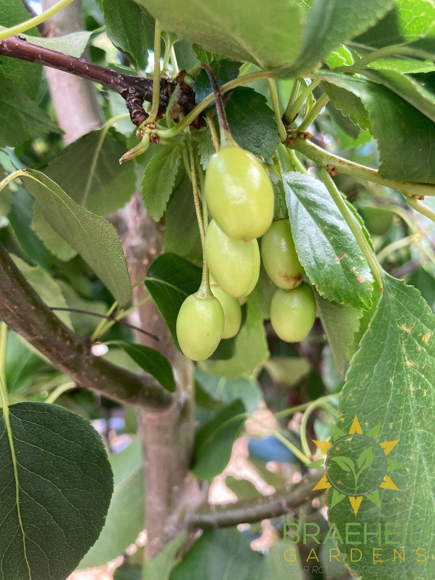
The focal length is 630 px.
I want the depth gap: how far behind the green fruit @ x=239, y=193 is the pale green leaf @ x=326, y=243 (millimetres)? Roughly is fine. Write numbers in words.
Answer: twenty-nine millimetres
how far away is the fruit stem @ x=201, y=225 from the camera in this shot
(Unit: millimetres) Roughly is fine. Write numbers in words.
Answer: one hundred sixty-four millimetres
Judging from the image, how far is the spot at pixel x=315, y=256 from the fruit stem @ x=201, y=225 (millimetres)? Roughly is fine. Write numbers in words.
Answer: thirty-one millimetres
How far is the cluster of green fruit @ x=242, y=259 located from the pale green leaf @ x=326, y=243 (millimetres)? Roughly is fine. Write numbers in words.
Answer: twenty-six millimetres
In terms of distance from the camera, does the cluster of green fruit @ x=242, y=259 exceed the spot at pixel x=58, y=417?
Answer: no
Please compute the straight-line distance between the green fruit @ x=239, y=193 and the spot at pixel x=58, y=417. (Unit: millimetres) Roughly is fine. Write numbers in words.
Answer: ninety-one millimetres
